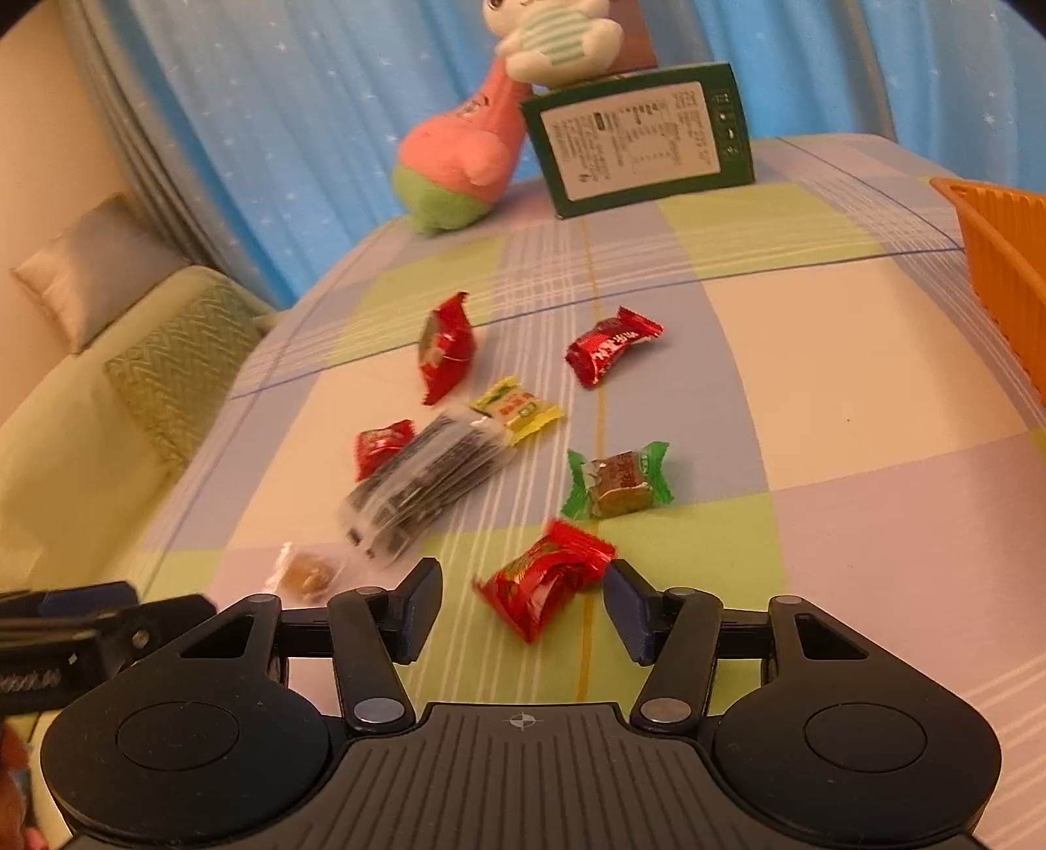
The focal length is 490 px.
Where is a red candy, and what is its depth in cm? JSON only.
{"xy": [376, 446], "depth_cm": 25.2}
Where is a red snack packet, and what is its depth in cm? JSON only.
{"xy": [593, 352], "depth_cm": 25.0}
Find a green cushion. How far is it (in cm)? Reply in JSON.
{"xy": [172, 379], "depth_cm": 91.1}
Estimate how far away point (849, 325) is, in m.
0.22
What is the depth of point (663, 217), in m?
0.38
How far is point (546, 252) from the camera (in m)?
0.39
